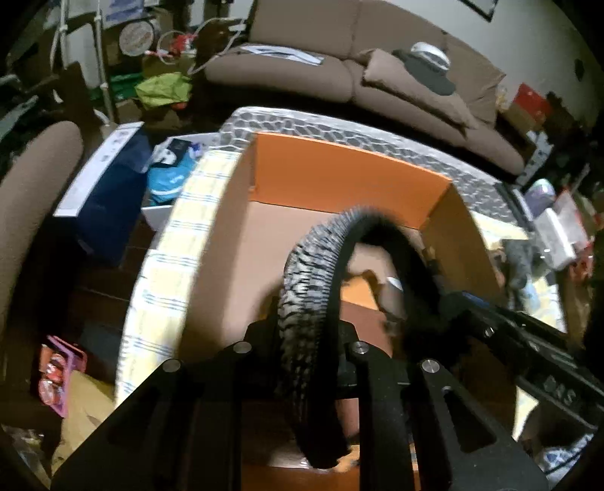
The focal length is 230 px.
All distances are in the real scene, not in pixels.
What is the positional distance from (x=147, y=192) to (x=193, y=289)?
648 millimetres

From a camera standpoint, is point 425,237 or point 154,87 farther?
point 154,87

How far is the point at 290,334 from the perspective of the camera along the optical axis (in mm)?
73

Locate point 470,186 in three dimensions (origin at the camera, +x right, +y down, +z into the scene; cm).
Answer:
(40.6, -13.6, 43.4)

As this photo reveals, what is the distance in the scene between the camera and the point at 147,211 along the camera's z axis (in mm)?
573

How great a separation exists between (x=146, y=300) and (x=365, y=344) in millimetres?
199

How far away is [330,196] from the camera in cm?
26.2

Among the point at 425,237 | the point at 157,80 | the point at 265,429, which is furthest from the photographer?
the point at 157,80

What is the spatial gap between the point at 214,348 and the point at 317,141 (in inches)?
8.00

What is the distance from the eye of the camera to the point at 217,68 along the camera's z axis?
67.5 centimetres

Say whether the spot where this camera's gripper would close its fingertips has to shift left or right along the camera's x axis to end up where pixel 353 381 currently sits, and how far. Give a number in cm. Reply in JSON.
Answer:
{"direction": "right", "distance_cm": 1.8}

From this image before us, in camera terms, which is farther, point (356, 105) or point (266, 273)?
point (356, 105)

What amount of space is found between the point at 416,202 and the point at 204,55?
0.986m

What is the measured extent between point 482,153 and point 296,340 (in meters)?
1.371

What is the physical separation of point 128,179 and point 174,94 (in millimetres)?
545

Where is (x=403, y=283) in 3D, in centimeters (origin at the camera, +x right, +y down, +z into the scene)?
(7.9, 3.0, 16.5)

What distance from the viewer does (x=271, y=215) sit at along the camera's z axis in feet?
0.866

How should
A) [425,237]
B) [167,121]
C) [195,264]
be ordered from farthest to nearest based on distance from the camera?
[167,121] → [425,237] → [195,264]

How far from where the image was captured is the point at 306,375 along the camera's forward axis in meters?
0.069

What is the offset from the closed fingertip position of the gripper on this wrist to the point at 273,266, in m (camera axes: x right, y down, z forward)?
(-0.026, -0.013, 0.099)

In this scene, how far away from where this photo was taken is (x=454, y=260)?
8.74 inches

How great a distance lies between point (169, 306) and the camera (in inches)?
7.25

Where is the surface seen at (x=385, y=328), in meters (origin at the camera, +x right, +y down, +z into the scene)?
(0.071, 0.071, 0.178)

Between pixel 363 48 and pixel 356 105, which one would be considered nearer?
pixel 356 105

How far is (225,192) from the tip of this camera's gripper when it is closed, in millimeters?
89

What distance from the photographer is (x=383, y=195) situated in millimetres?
257

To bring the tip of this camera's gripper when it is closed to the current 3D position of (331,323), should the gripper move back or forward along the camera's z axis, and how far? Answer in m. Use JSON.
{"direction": "back", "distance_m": 0.055}
